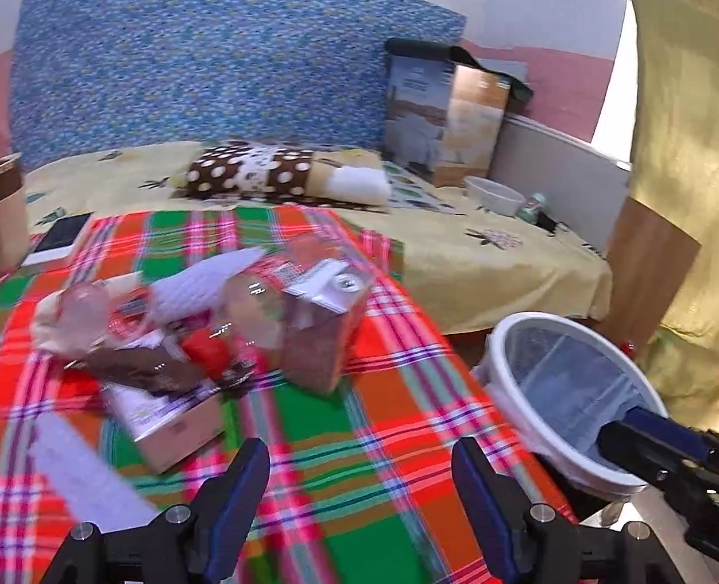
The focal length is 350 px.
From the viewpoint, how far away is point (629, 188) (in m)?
0.852

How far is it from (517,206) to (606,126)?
1.588ft

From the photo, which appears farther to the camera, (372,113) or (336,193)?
(372,113)

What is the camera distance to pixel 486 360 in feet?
1.023

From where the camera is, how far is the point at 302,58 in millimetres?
1188

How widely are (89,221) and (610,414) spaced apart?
0.724 m

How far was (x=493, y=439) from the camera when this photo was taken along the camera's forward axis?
0.210 meters

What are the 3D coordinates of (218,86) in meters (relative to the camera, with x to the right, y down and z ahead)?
(-0.533, -0.819, 1.127)

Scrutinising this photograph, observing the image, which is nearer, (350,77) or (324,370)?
(324,370)

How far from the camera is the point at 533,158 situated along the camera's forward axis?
1.199 m

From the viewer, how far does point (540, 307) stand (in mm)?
850

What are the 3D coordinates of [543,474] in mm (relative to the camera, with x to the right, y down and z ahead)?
(126, 119, 193)

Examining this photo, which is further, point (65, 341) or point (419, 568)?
point (65, 341)

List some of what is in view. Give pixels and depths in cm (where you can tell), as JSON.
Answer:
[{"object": "phone", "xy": [60, 235]}, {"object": "red cap", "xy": [207, 350], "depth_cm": 18.4}, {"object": "flat pink box", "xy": [169, 418], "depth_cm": 14.3}]

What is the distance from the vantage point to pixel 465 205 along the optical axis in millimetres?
1096

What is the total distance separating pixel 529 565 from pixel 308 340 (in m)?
0.162

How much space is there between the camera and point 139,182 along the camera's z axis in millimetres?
810

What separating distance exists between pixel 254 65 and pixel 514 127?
1.049m
